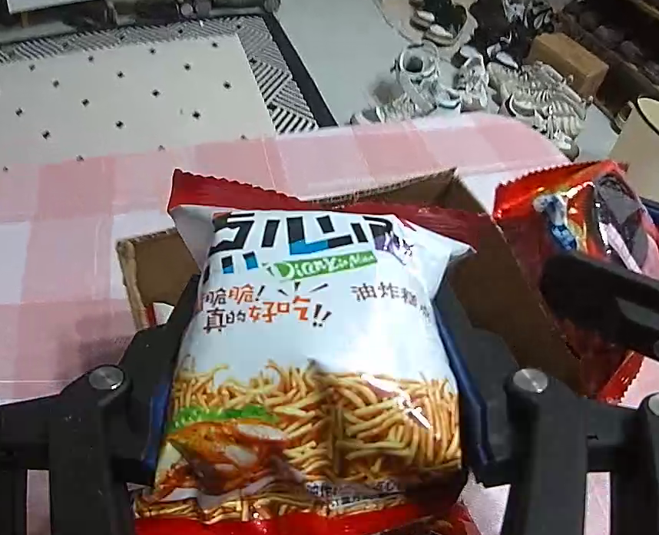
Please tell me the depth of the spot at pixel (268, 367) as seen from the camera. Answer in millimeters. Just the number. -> 88
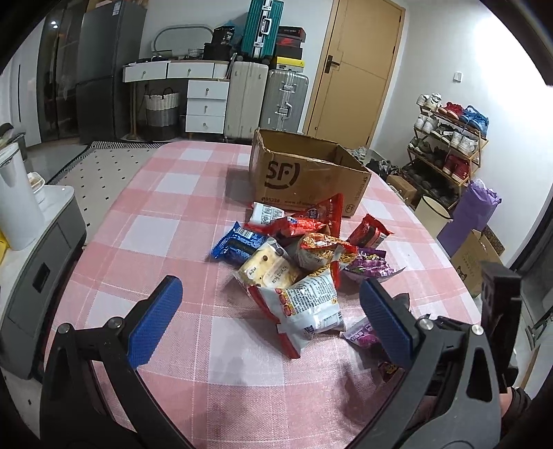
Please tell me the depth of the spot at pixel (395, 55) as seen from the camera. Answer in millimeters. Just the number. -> 2054
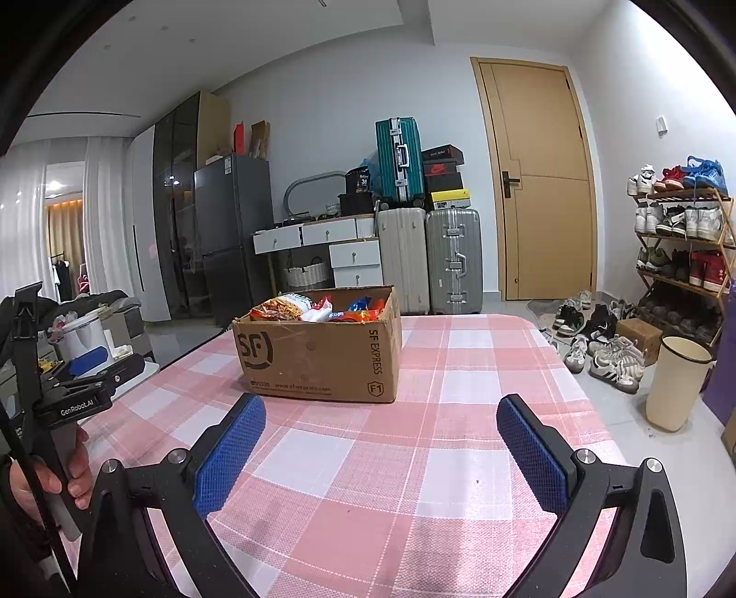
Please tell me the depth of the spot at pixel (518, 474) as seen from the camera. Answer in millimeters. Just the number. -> 208
